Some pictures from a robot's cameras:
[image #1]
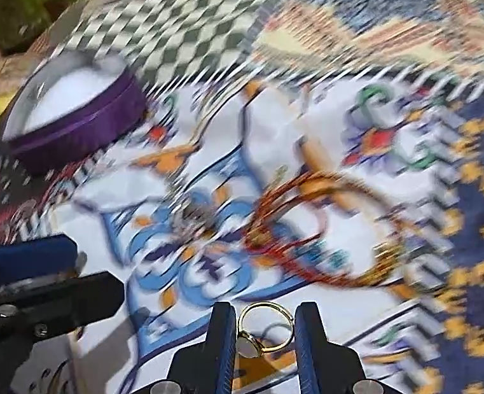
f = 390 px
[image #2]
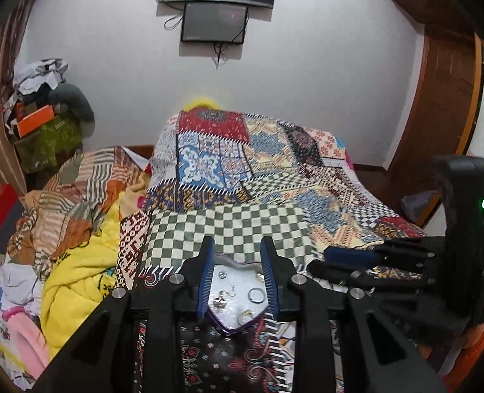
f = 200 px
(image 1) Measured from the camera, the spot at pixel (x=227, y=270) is 6.3 inches away.
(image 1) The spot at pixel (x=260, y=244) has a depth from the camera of 6.6 inches.
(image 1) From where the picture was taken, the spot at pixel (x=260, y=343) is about 5.4 inches away.
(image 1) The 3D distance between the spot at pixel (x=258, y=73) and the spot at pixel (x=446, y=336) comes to 6.3 inches.
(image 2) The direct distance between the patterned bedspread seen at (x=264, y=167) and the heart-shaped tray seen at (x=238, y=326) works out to 17.7 inches.
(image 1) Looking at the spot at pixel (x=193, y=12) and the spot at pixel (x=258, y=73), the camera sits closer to the spot at pixel (x=258, y=73).
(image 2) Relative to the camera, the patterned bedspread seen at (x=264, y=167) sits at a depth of 21.8 inches.
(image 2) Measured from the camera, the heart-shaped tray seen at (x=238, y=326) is 6.6 inches away.
